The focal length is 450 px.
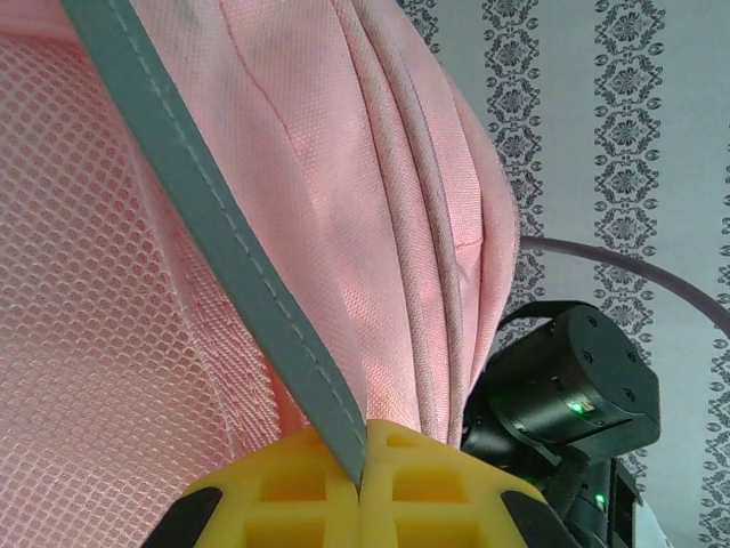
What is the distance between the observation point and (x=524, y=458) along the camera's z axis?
0.255 meters

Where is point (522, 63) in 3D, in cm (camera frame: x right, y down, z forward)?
(21.8, -28.2, 58.7)

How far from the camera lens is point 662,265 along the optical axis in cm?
56.6

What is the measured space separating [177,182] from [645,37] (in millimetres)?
635

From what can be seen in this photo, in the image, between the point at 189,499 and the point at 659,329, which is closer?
the point at 189,499

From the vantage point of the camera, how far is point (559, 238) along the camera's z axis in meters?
0.622

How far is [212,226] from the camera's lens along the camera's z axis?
65 millimetres

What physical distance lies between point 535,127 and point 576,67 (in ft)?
0.270

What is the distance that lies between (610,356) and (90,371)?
217 mm

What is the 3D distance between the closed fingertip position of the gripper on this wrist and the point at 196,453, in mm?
42

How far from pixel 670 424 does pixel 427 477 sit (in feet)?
2.309

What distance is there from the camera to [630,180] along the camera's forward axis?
560mm

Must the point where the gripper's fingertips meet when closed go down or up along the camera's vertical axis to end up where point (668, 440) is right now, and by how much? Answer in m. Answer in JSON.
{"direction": "down", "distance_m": 0.191}

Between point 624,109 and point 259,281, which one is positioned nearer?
point 259,281

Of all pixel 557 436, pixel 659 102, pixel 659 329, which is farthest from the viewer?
pixel 659 329

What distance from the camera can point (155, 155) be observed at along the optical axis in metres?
0.063

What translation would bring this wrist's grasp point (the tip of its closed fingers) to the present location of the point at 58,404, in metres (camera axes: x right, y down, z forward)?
(-0.068, -0.006, 0.006)

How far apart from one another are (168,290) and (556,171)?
606 mm

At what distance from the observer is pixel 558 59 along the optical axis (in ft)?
1.856

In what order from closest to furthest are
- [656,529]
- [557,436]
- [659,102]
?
[557,436] < [656,529] < [659,102]

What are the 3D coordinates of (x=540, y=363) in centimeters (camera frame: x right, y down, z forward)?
(8.9, 4.2, 21.7)

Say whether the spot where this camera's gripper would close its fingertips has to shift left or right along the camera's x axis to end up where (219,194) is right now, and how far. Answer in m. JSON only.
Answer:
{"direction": "left", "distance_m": 0.021}

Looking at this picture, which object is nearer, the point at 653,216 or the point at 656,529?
the point at 656,529

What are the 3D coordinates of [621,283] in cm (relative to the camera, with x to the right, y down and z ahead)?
(35.3, 0.8, 59.6)

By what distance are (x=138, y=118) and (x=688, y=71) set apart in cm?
63.5

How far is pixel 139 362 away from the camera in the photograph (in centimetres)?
10.3

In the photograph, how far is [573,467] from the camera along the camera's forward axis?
0.768 ft
